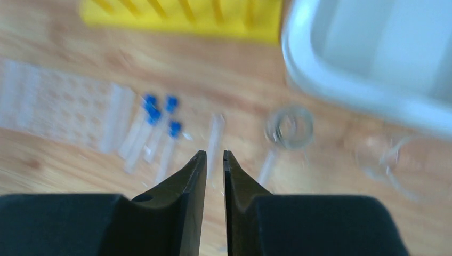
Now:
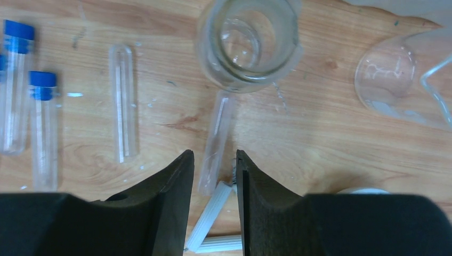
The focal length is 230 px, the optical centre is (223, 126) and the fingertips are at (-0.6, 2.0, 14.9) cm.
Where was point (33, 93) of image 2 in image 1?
[168, 132]
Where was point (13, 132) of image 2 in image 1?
[153, 152]
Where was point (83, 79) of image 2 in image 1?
[195, 130]
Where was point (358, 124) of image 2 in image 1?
[355, 182]
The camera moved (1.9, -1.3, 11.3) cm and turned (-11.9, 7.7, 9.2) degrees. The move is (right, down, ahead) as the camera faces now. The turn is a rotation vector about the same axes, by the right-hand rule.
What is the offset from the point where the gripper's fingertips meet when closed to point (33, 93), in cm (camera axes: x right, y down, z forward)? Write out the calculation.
Same point in image 1: (168, 132)
Lens distortion: small
Corrected for the turn = (168, 132) rotated by (11.9, -7.7, -9.2) degrees = (131, 95)
Parallax in x = 131 - 33 = 98 px
Pixels from centre = 131 - 223 = -92 px
Depth = (focal length * move right - pixels from centre * move ahead) / parallax = (230 * 1.9 - (-92) * 11.3) / 98 = (437 - (-1039.6)) / 98 = 1476.6 / 98 = 15.1 cm
Right of the camera = (x - centre x) * depth / focal length = (33 - 223) * 15.1 / 230 = -12.5 cm
Down from the camera = (y - centre y) * depth / focal length = (93 - 126) * 15.1 / 230 = -2.2 cm
Offset = (right, down, depth) - fingertips = (-12.5, -2.2, 15.1) - (-0.6, 2.0, 14.9) = (-11.9, -4.2, 0.2) cm
Would closing now pinch that exact spot? no
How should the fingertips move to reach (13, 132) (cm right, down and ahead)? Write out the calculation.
Same point in image 1: (153, 152)
Lens distortion: small
Corrected for the turn = (153, 152) rotated by (11.9, -7.7, -9.2) degrees = (120, 118)
Parallax in x = 120 - 13 = 107 px
Pixels from centre = 120 - 223 = -103 px
Depth = (focal length * move right - pixels from centre * move ahead) / parallax = (230 * 1.9 - (-103) * 11.3) / 107 = (437 - (-1163.9)) / 107 = 1600.9 / 107 = 15.0 cm
Right of the camera: about -13.9 cm
Down from the camera: about 0.4 cm
Offset = (right, down, depth) - fingertips = (-13.9, 0.4, 15.0) - (-0.6, 2.0, 14.9) = (-13.3, -1.6, 0.1) cm
Would closing now pinch that exact spot? no
